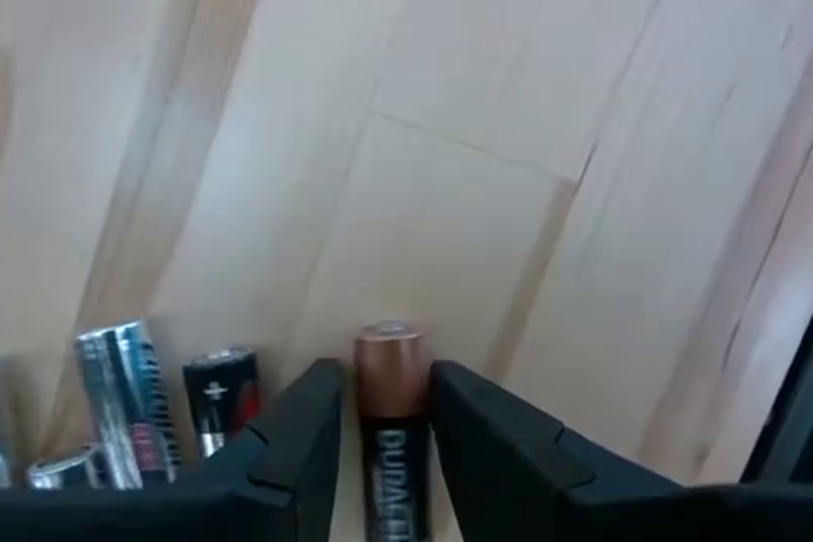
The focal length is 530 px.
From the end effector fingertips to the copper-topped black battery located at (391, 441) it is 1.9 cm.
